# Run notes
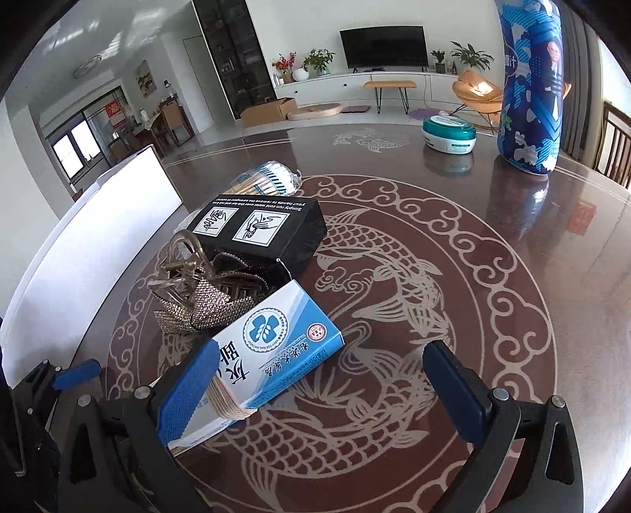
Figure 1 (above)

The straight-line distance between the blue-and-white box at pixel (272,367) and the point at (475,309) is 118mm.
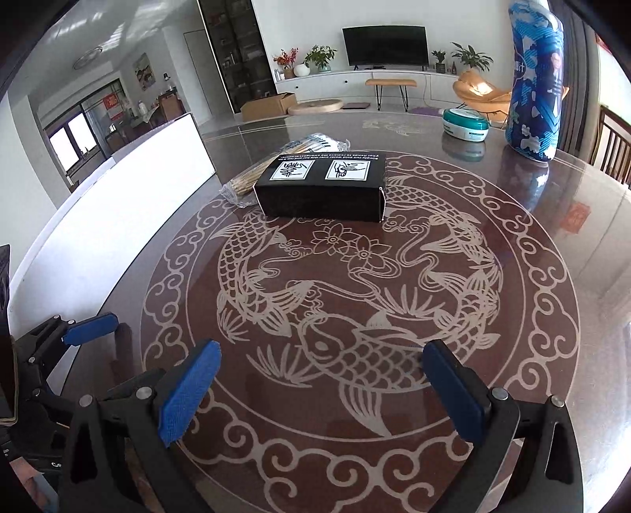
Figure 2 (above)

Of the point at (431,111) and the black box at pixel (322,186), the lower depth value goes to the black box at pixel (322,186).
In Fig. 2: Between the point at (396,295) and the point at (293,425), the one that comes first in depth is the point at (293,425).
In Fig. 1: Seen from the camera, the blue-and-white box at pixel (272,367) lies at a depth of 103mm.
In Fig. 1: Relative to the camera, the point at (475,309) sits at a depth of 123mm.
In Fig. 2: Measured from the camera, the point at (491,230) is 156mm away.
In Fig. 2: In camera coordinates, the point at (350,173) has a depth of 171mm.
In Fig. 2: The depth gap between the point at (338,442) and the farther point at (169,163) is 144mm.
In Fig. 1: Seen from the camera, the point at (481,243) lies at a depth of 151mm.
